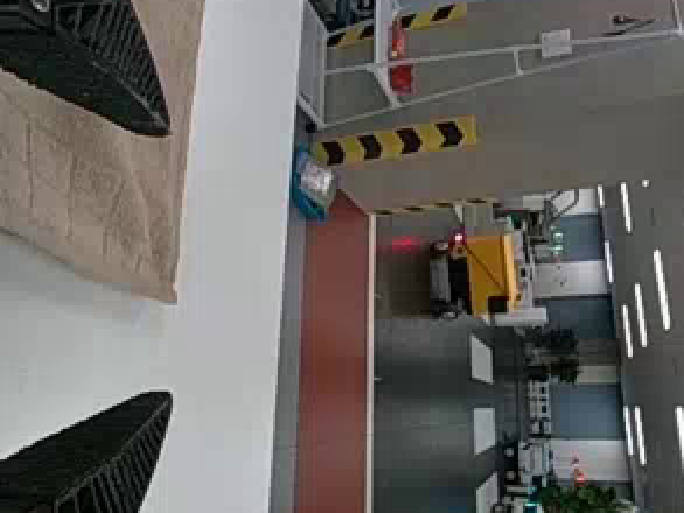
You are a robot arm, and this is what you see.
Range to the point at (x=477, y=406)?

about 6453 mm

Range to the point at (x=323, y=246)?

about 2616 mm

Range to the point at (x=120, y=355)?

about 334 mm

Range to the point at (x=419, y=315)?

about 4287 mm

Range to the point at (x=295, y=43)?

about 599 mm

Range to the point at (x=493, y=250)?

about 4532 mm

